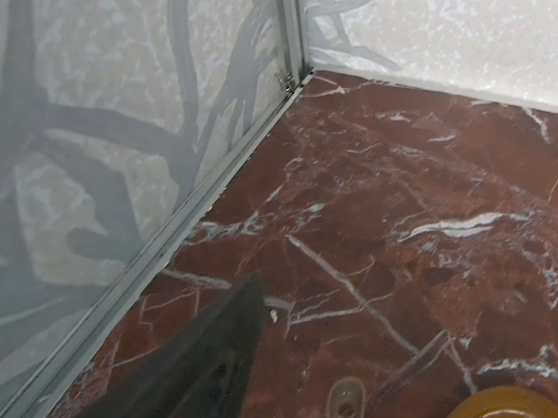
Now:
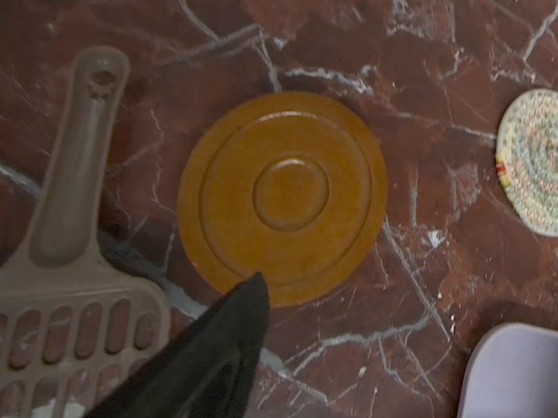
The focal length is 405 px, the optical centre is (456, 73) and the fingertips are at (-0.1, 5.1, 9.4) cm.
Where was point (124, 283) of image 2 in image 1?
out of view
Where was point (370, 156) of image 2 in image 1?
out of view
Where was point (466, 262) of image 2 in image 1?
out of view
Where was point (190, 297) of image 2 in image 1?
out of view
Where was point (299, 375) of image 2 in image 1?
out of view
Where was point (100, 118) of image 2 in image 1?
out of view
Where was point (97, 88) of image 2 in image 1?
out of view
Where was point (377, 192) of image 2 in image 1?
out of view
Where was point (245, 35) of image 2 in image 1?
[438, 342]
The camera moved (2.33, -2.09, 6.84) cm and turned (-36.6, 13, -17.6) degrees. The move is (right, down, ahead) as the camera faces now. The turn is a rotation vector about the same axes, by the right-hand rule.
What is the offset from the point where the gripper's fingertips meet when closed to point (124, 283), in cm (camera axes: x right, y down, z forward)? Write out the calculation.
In image 1: out of view, so can't triangulate
Depth ≈ 17.9 cm
Right of the camera ≈ -14.8 cm
Down from the camera ≈ 8.7 cm
Offset = (right, down, depth) - fingertips = (-14.8, 8.7, 17.9) - (-0.1, 5.1, 9.4) = (-14.7, 3.6, 8.5) cm
Between the fingers? no
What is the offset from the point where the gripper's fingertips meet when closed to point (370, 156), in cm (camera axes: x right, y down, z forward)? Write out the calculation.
In image 1: out of view, so can't triangulate
Depth ≈ 25.4 cm
Right of the camera ≈ -5.4 cm
Down from the camera ≈ 4.9 cm
Offset = (right, down, depth) - fingertips = (-5.4, 4.9, 25.4) - (-0.1, 5.1, 9.4) = (-5.3, -0.2, 16.0) cm
Between the fingers? no
